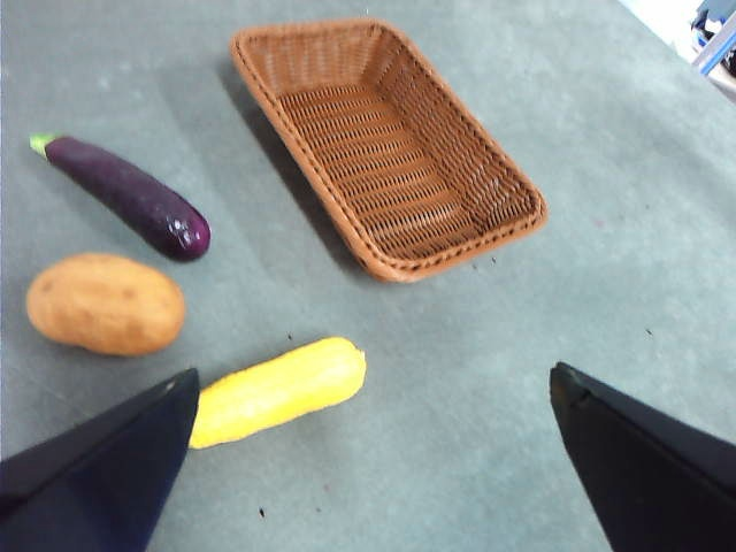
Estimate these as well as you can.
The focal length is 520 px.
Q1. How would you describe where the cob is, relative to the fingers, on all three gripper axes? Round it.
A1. 6 centimeters to the left, then 11 centimeters down, then 17 centimeters forward

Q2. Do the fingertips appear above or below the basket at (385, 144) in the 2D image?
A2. Below

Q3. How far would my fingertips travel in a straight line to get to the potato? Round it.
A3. About 25 centimeters

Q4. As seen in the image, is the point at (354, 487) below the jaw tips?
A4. Yes

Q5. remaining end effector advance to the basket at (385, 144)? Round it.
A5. About 44 centimeters

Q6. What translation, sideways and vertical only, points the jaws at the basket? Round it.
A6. 1 centimeter to the right, then 1 centimeter up

